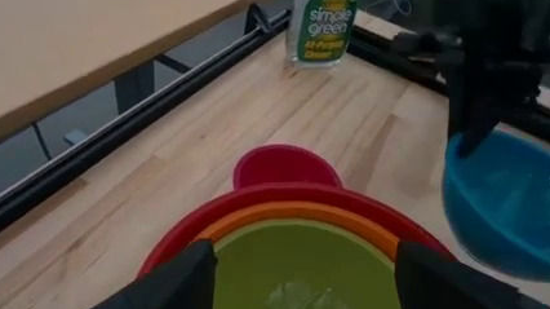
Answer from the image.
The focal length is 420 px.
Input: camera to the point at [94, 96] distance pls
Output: 0.580 meters
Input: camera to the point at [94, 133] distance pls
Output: 0.498 meters
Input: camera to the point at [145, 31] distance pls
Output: 0.640 meters
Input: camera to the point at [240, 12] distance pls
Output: 0.795 meters
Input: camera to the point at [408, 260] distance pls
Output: 0.097 meters
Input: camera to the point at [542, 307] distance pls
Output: 0.069 meters
